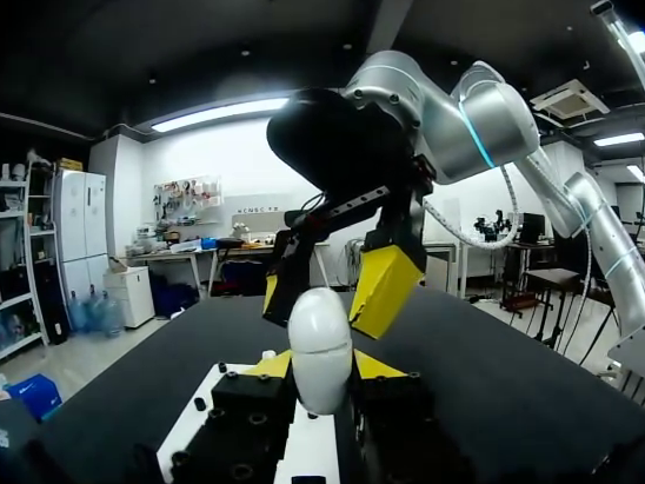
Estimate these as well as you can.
Which of point (510, 380) or point (198, 66) is the shorter distance from the camera?
A. point (198, 66) B. point (510, 380)
Answer:
B
Tell me the distance from the viewpoint to point (227, 417).
A. 35 millimeters B. 49 millimeters C. 70 millimeters
Answer:
C
Point (239, 368): less than 380 millimeters from camera?
A. No B. Yes
Answer:
B
Give me the range from the camera to point (187, 363).
A. 444 millimeters B. 299 millimeters
Answer:
B
